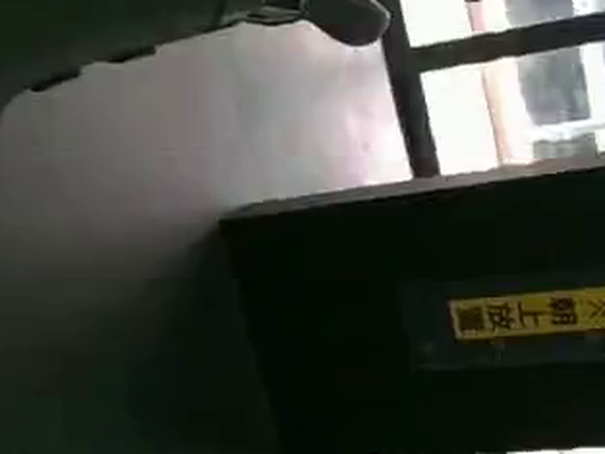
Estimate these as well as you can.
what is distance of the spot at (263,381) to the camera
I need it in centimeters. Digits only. 47.3
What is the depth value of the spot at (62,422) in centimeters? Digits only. 33.8
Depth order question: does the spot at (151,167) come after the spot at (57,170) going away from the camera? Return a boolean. True
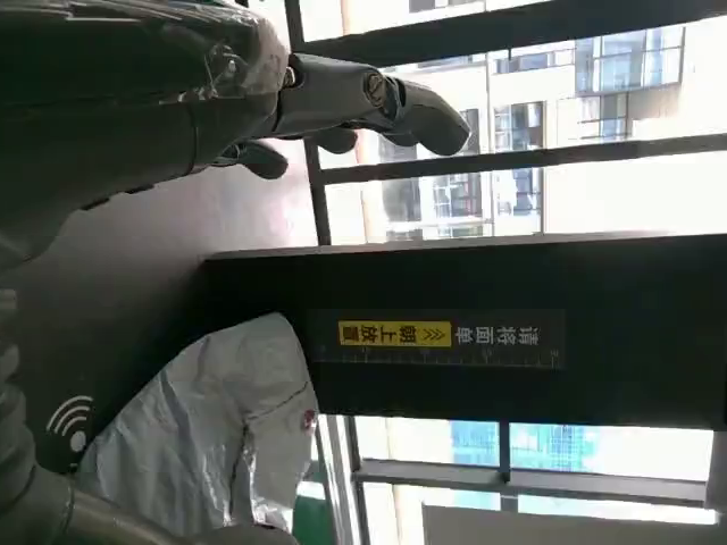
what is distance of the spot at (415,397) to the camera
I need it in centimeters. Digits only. 39.3
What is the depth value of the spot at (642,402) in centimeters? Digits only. 34.7
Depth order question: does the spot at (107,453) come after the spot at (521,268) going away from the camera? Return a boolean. False
